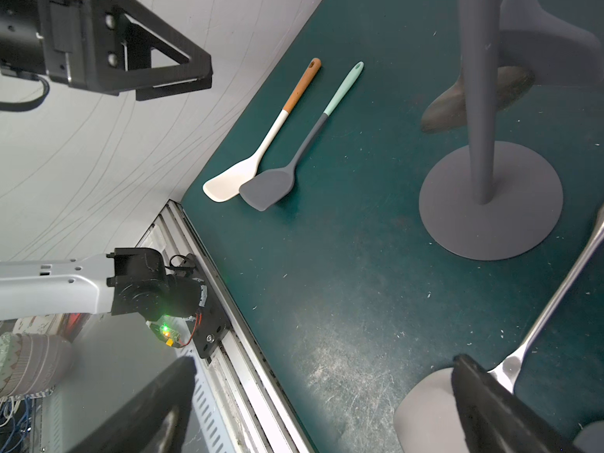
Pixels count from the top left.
### Need depth of the surface at column 526, row 151 from the camera. Use mm.
about 281 mm

### Please verify whether the lens is less than 100 mm from the surface at column 411, row 292. Yes or no?
no

### 350 mm — is the surface at column 101, row 409 closer than that to the camera? Yes or no?
no

### I'd like the distance from the camera to the surface at column 532, row 122. Use mm.
about 290 mm

### Now find how far the surface at column 329, row 291 is from the surface at column 526, row 151. Use mm.
about 283 mm

